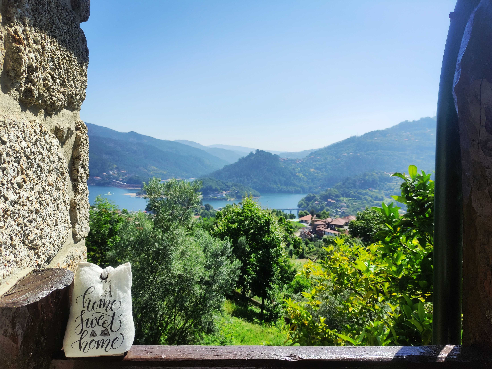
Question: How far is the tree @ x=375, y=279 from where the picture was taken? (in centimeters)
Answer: About 462.6 cm.

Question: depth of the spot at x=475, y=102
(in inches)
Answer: About 153.0 in.

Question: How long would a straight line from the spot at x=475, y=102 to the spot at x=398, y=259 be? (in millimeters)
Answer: About 2222 mm.

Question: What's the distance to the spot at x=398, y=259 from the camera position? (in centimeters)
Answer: About 442.2 cm.

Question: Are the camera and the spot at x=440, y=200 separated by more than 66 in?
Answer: Yes.

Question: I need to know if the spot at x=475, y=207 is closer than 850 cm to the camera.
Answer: Yes.

